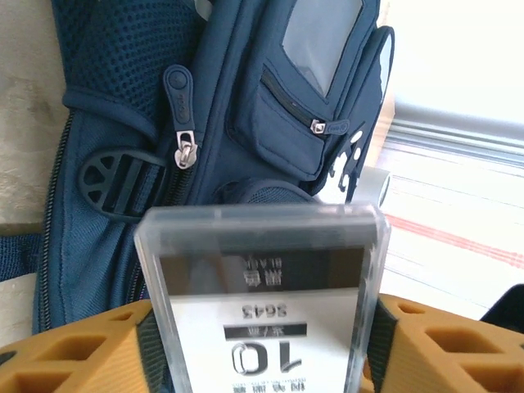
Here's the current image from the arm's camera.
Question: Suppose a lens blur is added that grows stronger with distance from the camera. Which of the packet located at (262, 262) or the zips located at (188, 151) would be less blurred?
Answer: the packet

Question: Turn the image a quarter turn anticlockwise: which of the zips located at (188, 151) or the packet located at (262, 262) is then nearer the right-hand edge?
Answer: the packet

